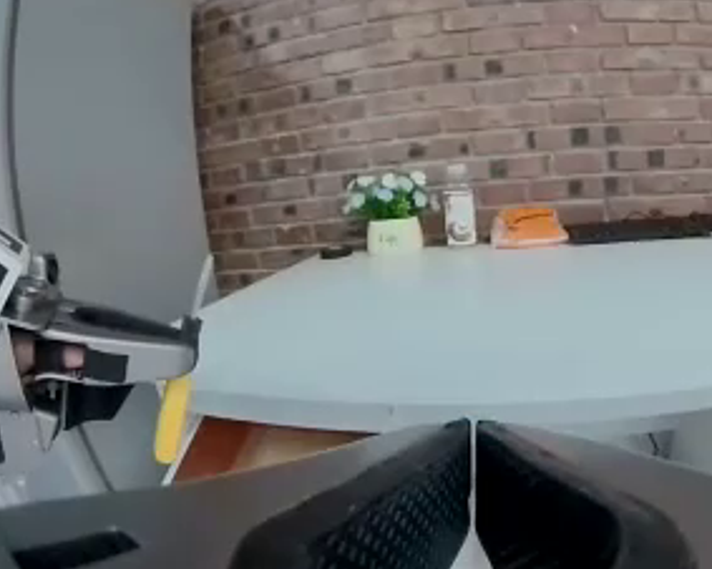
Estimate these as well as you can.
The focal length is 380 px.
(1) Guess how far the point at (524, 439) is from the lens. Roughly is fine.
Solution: It's about 4 in away.
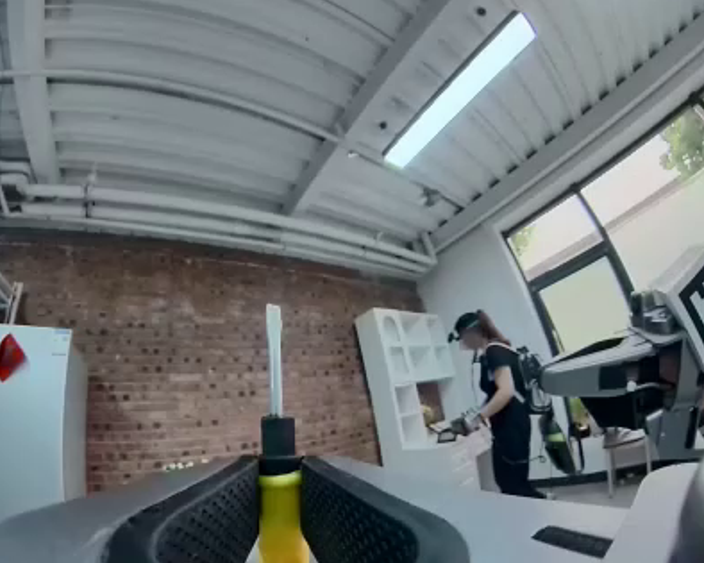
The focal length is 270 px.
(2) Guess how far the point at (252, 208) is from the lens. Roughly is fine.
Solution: It's about 91 in away.
